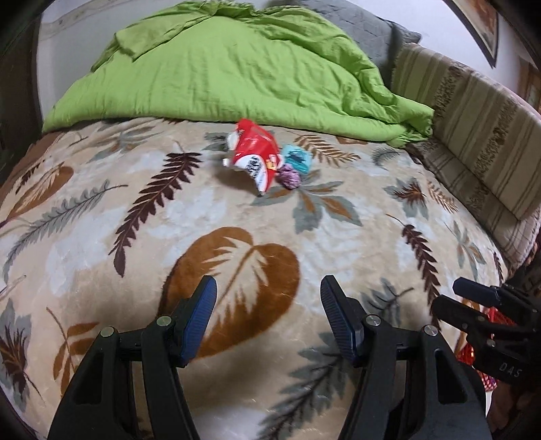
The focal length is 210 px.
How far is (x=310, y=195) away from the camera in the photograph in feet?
0.95

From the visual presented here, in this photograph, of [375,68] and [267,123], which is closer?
[267,123]

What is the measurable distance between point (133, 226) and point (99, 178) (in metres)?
0.13

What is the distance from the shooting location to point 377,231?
0.26 meters

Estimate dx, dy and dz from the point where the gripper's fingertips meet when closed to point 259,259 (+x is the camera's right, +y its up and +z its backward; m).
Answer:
(-0.009, 0.002, -0.069)

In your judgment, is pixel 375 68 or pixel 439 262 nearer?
pixel 439 262

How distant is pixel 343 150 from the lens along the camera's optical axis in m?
0.43

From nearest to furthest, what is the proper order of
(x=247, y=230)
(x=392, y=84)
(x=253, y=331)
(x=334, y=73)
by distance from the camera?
(x=253, y=331) < (x=247, y=230) < (x=334, y=73) < (x=392, y=84)

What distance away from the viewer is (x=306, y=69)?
488 mm

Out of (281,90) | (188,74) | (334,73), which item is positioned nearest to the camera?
(188,74)

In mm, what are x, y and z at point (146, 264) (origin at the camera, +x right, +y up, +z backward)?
(-112, -36, -163)

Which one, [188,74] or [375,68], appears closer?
[188,74]

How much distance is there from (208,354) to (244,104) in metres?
0.47

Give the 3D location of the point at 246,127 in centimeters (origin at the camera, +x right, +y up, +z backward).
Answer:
(-3.0, 13.1, -25.4)

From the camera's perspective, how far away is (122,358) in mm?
54

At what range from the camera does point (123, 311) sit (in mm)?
128

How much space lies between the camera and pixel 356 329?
0.07m

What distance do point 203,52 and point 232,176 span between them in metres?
0.39

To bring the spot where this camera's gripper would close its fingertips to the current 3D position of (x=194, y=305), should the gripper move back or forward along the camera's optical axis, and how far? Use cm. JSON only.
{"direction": "back", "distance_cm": 4.5}

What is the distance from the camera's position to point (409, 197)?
13.98 inches

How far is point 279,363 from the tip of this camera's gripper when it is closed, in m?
0.07

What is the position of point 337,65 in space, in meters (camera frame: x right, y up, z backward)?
(0.237, 0.551, -0.529)

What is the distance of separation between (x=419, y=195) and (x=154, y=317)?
494 millimetres

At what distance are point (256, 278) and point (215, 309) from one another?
4.8 cm

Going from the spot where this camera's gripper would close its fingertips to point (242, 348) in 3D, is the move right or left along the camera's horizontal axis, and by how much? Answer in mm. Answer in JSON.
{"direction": "left", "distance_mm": 20}

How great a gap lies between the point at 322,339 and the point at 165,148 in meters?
0.33

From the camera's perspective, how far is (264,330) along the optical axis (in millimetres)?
149
